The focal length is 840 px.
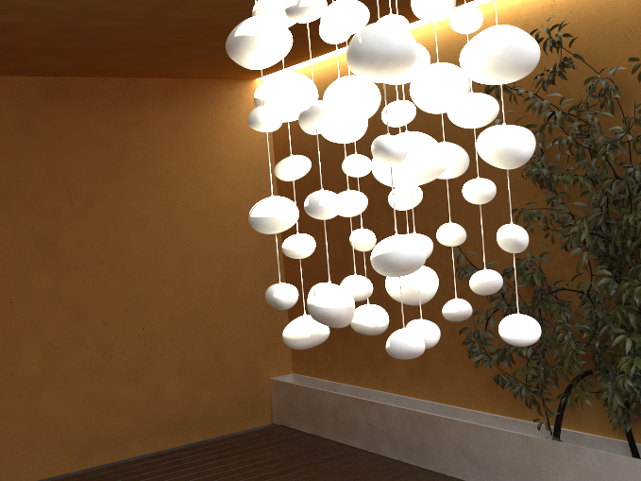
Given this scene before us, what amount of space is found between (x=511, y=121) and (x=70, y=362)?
363 cm

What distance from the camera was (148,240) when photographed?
6.66 m

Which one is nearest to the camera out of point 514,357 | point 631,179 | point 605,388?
point 631,179

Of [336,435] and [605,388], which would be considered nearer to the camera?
[605,388]

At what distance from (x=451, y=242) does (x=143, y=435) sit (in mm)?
5038

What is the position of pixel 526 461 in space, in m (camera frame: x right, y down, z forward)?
(1.21, 1.30, 4.99)

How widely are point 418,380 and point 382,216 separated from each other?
48.0 inches

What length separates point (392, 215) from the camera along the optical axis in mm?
6160

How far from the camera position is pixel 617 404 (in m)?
4.26

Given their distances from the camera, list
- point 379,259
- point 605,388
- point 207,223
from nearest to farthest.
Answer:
point 379,259
point 605,388
point 207,223

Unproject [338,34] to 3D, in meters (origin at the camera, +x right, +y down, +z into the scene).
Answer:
(0.04, -0.46, 1.91)

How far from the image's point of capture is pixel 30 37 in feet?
16.2

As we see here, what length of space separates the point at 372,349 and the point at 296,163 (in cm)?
458

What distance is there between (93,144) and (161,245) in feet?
3.18

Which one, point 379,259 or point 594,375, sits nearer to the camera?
point 379,259

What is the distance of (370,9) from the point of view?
5.15 m

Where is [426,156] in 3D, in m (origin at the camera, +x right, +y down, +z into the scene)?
(0.22, -0.17, 1.75)

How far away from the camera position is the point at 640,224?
409 cm

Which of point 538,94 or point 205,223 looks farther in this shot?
point 205,223

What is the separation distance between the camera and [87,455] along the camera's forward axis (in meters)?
6.31

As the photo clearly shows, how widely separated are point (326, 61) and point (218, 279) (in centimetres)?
199

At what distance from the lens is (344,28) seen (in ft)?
6.25

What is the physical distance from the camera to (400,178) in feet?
5.81
